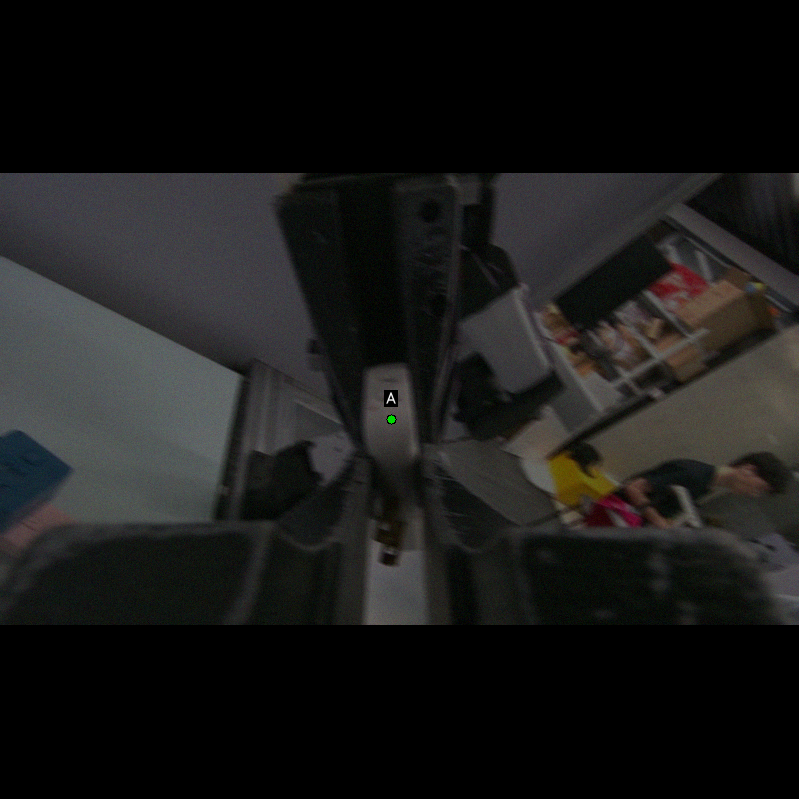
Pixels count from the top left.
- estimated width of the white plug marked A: 16 mm
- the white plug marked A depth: 132 mm
